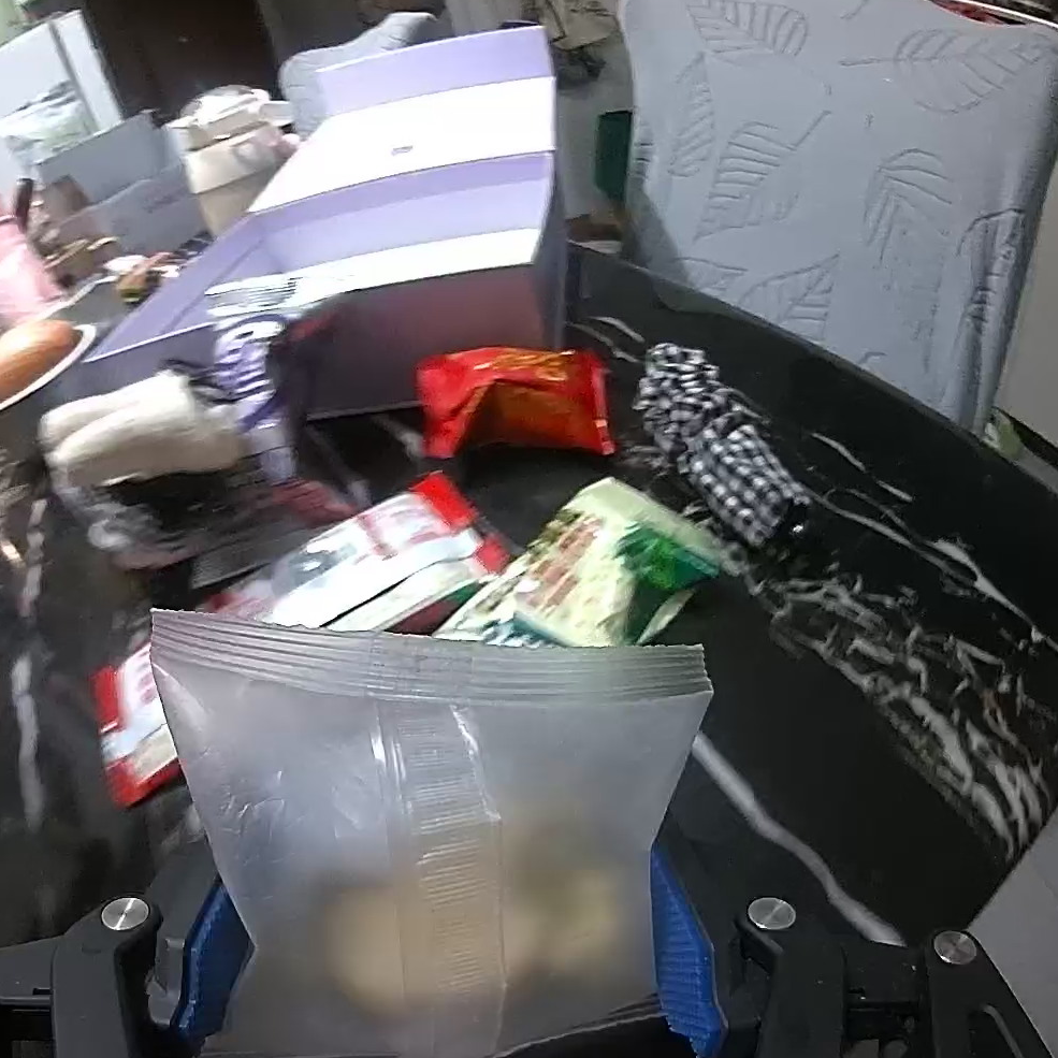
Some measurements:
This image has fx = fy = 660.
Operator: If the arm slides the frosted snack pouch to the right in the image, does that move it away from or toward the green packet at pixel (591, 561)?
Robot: toward
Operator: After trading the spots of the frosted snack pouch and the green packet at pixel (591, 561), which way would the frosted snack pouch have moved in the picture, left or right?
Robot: right
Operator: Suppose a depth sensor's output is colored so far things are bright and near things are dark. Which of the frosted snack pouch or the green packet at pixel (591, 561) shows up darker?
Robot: the frosted snack pouch
